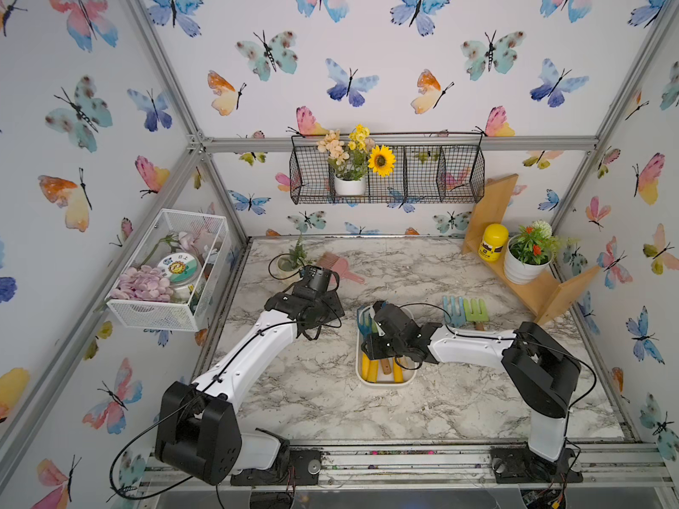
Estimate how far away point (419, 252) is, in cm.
119.3
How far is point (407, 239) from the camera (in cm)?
125.6
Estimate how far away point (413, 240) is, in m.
1.239
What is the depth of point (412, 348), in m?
0.682
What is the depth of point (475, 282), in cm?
110.9
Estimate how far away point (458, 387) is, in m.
0.878
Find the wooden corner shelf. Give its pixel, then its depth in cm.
(542, 299), 95.6 cm
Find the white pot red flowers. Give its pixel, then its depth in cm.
(529, 251), 88.5 cm
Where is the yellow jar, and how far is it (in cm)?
(495, 235), 99.5 cm
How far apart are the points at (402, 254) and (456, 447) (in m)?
0.647
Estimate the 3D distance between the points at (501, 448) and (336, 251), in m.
0.802
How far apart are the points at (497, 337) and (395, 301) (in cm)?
53.1
